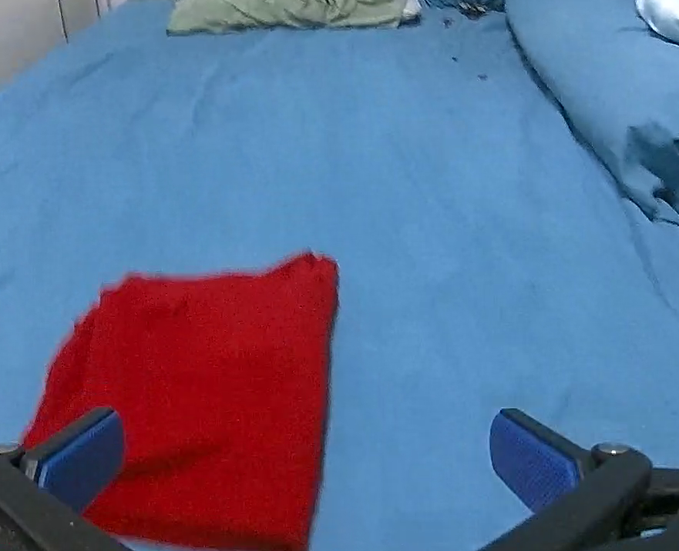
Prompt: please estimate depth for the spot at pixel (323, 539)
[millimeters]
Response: Approx. 348 mm

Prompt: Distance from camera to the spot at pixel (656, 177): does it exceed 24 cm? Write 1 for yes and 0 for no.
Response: 1

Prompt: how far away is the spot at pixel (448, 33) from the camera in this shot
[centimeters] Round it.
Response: Approx. 126 cm

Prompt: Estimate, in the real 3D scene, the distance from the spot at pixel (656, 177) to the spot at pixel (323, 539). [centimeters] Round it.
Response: Approx. 55 cm

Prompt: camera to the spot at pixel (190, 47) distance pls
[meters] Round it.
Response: Approx. 1.24 m

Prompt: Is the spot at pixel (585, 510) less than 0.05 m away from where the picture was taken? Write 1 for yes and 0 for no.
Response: 0

